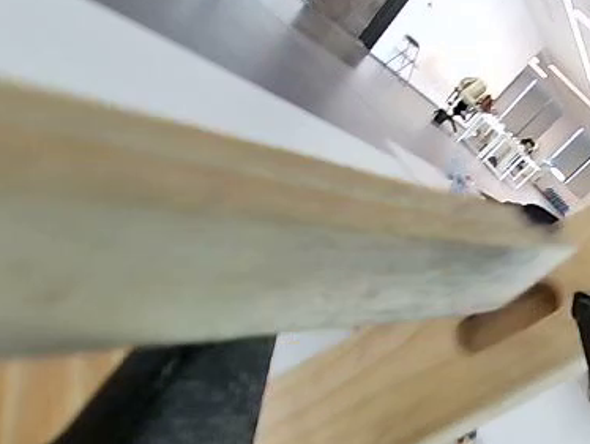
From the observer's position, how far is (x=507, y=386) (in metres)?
0.12

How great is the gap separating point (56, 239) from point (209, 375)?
0.03m

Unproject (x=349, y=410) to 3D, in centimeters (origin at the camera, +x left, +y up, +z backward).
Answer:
(-1.7, -6.2, -15.2)

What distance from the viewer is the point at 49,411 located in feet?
0.64

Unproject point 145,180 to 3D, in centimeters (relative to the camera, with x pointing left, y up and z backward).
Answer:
(1.8, 0.5, -6.7)

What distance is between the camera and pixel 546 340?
125 mm

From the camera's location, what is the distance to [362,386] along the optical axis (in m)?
0.15

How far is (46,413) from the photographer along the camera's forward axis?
0.20 m

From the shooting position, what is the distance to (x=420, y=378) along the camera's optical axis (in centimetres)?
14.1

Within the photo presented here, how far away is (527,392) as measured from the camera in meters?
0.12

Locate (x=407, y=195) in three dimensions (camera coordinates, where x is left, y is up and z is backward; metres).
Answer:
(-0.021, 0.005, -0.088)

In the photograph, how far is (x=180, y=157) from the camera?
0.223 feet

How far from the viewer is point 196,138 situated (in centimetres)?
7.1
